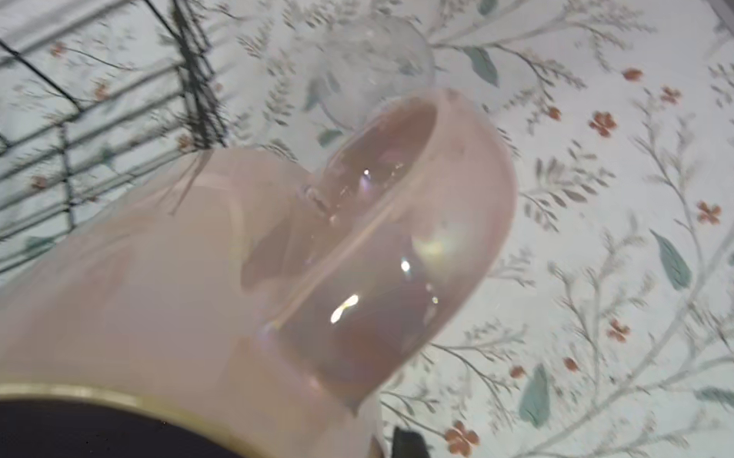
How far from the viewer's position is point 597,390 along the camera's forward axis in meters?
0.305

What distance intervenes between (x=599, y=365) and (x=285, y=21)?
334 millimetres

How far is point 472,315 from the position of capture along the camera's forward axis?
33.1cm

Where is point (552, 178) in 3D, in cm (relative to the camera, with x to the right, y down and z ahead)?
(12.3, -3.2, 33.8)

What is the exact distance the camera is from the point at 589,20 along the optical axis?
1.164 feet

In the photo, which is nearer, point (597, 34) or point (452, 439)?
point (452, 439)

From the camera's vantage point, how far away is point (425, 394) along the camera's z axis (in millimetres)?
328

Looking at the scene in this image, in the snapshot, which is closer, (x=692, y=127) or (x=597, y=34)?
(x=692, y=127)

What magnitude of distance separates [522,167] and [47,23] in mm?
471

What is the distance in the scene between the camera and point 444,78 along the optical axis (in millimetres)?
373

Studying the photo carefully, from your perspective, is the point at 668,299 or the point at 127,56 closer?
the point at 668,299

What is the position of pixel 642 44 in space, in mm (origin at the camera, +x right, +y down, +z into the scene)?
(191, -120, 342)

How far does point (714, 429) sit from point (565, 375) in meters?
0.077

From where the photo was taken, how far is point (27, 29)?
49.8 centimetres

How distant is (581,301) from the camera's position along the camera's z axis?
0.317 meters

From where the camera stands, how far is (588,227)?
0.325 m

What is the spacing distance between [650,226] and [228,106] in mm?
317
